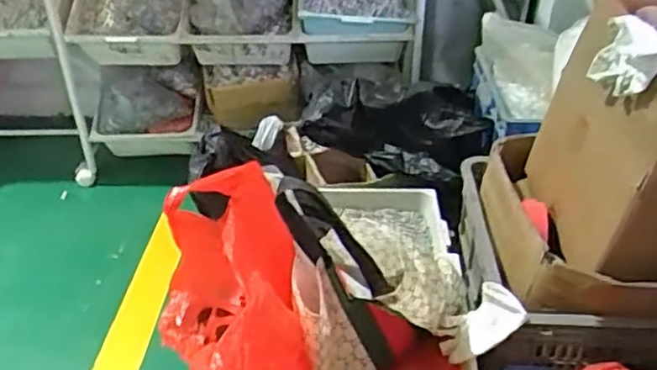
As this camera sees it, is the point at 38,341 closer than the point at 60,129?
Yes

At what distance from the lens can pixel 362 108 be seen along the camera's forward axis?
54.54 inches

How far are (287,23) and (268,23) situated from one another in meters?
0.049

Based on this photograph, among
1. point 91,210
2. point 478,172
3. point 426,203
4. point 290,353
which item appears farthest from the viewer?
point 91,210

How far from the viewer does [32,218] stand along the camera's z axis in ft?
5.674

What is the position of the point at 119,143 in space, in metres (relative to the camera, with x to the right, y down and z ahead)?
(-0.567, -0.113, 1.771)

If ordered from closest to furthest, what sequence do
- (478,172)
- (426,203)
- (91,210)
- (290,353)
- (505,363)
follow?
1. (290,353)
2. (505,363)
3. (478,172)
4. (426,203)
5. (91,210)

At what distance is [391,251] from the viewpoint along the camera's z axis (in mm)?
1041

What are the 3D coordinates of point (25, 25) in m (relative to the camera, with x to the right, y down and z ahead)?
(-0.769, -0.404, 1.656)

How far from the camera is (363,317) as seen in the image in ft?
3.104

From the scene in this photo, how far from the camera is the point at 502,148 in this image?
1.125 m

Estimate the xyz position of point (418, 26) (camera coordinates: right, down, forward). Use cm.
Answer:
(21.1, -37.0, 152.3)

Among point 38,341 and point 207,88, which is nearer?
point 38,341

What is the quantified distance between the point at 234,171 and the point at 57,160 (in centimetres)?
119.2

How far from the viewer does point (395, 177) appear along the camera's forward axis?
1382 mm

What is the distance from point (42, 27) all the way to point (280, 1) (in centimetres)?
60.5

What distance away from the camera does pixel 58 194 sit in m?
1.783

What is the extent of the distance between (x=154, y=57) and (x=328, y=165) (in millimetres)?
562

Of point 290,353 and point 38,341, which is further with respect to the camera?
point 38,341

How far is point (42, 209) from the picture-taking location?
174.6 cm

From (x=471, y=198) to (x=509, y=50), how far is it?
36.5 cm

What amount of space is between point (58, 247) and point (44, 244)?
4.8 centimetres

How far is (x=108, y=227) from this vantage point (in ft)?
5.564
